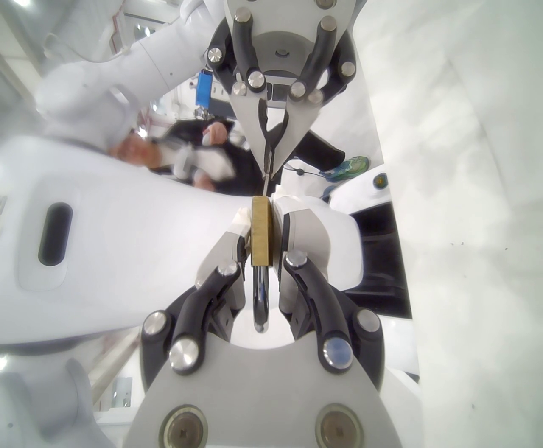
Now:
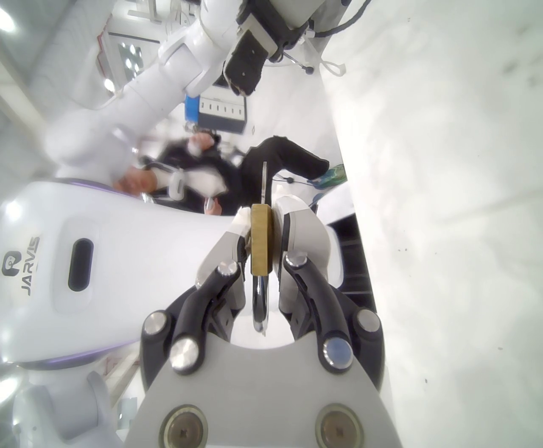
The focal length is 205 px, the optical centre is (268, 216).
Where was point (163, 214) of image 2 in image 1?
[163, 187]
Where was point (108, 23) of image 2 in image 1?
[125, 4]
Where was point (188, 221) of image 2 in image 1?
[190, 198]
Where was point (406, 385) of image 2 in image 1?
[444, 408]
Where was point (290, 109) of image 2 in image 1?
hidden
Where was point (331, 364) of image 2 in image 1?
on the gripper
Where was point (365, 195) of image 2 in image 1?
[405, 176]
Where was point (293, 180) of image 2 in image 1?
[304, 172]
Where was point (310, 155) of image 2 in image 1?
[325, 145]
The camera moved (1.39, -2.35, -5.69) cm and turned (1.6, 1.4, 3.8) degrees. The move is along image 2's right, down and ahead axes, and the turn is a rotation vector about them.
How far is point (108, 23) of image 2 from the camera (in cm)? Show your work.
Match in image 1: (125, 4)
Lens distortion: too large to triangulate
Depth by eye ≈ 361.2 cm
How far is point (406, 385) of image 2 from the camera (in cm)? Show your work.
Match in image 1: (444, 408)
Lens distortion: too large to triangulate
Depth by eye ≈ 23.9 cm
